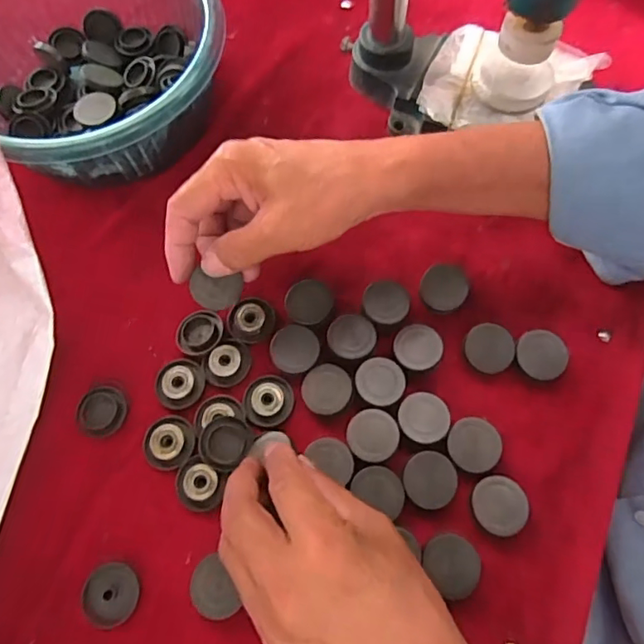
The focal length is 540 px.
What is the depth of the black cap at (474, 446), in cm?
34.3
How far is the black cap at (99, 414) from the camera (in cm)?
35.8
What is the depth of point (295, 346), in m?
0.365
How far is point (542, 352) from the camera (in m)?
0.355
